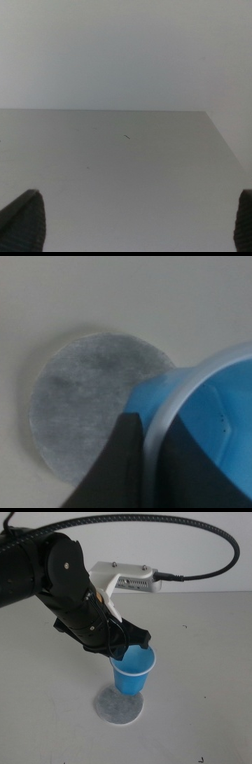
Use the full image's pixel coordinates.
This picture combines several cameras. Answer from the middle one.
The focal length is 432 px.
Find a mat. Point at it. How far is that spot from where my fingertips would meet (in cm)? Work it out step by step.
Where the fingertips would meet: pixel (152, 449), depth ~ 11.9 cm
Mat: pixel (80, 398), depth ~ 24.3 cm
Ahead = object depth - fingertip depth = 24.3 - 11.9 = 12.4 cm
Right of the fingertips ~ -3.6 cm
Down from the fingertips ~ 0.4 cm
Straight-line distance = sqrt(ahead**2 + right**2 + down**2) = sqrt(12.4**2 + (-3.6)**2 + 0.4**2) = 12.9 cm
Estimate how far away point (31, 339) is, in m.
0.243
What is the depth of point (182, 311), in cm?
26.2
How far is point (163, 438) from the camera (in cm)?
10.4
